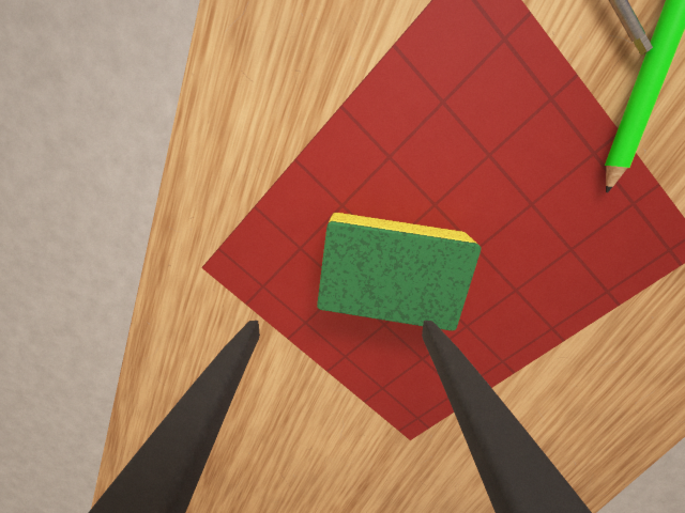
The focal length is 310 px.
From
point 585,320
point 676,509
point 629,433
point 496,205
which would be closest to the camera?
point 496,205

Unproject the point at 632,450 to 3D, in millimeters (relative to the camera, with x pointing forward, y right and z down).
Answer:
(300, 279, 187)

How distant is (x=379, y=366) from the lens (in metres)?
0.288

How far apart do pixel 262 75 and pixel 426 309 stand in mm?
201

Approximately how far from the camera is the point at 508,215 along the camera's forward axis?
23.3 centimetres

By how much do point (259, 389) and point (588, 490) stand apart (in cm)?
35.3

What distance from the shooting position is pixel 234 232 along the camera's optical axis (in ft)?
0.835

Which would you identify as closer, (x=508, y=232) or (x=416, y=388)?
(x=508, y=232)

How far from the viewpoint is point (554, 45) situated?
0.196 meters

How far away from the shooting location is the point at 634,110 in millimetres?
196

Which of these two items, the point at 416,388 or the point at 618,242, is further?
the point at 416,388

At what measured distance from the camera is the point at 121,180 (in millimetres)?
1185

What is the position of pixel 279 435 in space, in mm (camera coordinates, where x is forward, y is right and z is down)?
(328, -66, 189)

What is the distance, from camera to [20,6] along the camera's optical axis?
3.329 feet

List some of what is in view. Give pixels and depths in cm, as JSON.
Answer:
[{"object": "sponge", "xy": [396, 270], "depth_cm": 21.7}, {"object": "marker", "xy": [645, 90], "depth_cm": 19.0}]

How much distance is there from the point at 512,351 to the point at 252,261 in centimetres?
23.8

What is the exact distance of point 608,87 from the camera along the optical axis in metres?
0.202

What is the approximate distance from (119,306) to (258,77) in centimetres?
153.1
